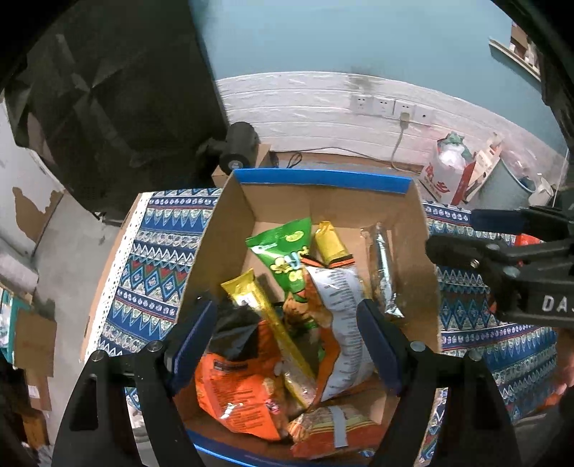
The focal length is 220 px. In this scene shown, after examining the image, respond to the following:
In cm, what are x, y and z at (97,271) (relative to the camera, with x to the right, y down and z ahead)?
(-94.8, 14.9, 80.3)

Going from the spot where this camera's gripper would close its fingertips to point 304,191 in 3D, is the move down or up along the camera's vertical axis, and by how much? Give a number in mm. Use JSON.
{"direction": "up", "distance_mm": 99}

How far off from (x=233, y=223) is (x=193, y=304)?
12.0cm

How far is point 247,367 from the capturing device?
14.7 cm

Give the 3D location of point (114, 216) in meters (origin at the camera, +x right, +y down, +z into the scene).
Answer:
(-0.874, -0.134, 0.874)

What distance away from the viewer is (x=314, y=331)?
240 millimetres

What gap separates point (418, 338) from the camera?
0.17 m

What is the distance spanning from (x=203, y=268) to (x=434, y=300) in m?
0.22

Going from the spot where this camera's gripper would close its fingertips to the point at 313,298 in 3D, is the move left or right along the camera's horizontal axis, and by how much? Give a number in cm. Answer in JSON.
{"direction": "right", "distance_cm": 2.6}

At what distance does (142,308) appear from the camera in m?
0.30

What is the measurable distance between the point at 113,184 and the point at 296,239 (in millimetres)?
584

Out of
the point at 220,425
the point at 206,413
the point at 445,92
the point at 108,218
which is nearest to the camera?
the point at 220,425

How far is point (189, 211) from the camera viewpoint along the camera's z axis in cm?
37.6

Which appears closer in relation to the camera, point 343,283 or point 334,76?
point 343,283

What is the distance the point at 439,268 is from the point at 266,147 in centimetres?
80.6

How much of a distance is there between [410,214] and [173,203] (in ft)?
1.31

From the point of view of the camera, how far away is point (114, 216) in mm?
876

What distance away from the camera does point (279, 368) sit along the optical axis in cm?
17.8

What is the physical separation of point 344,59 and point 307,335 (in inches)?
30.92

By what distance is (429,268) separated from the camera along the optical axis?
17.0cm

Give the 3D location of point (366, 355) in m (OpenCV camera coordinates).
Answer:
(0.075, 0.105, 0.175)

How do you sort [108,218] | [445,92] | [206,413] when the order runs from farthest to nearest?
[108,218] → [445,92] → [206,413]

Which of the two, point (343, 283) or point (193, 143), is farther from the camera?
point (193, 143)

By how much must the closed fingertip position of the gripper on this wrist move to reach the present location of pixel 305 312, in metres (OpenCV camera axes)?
(0.022, 0.040, 0.096)

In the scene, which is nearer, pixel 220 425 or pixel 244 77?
pixel 220 425

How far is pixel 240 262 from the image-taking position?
11.88 inches

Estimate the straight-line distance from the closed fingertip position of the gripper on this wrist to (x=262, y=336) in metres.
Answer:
0.04
